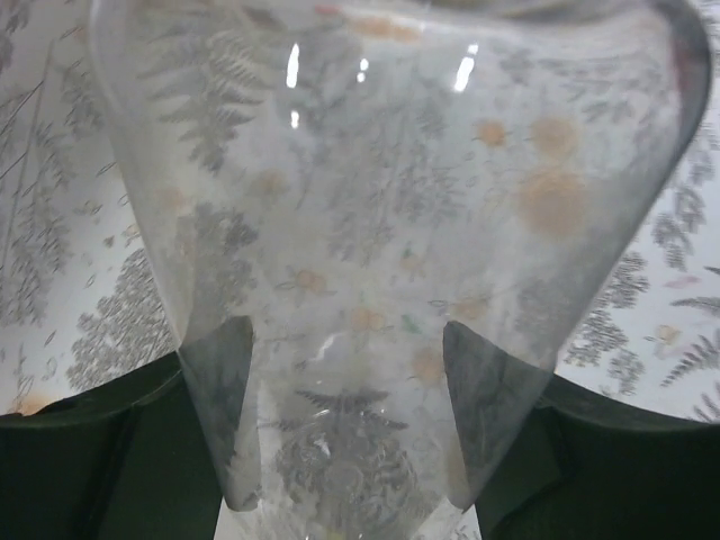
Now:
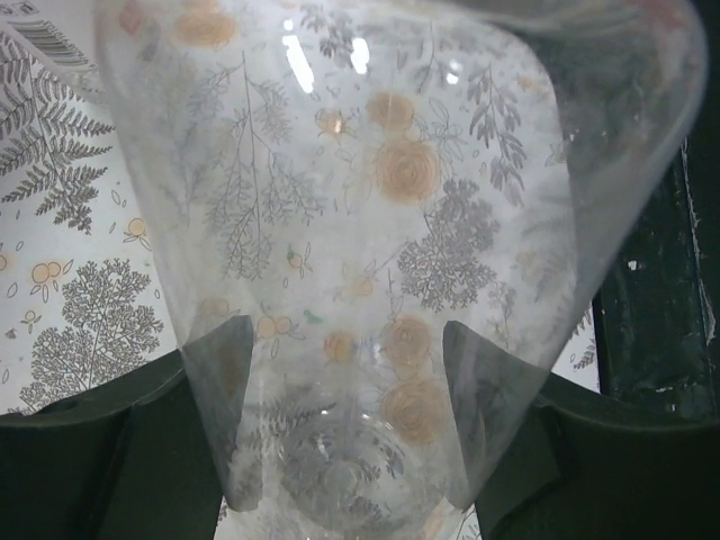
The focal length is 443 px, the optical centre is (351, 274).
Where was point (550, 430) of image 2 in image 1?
on the gripper
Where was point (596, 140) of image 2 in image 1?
out of view
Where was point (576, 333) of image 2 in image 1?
hidden
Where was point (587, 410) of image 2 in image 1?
on the gripper
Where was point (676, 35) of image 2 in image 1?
out of view
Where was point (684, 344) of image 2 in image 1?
out of view
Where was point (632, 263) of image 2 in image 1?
out of view
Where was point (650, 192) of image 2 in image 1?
out of view
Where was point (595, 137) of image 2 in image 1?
out of view
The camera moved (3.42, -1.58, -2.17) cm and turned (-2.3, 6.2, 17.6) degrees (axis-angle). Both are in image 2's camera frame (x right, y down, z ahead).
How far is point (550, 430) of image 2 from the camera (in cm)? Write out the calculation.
Match in image 1: it moves with the camera, so can't triangulate
Depth ~ 7.5 cm
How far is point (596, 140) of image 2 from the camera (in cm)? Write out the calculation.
Match in image 1: out of view, so can't triangulate
Depth ~ 27.0 cm
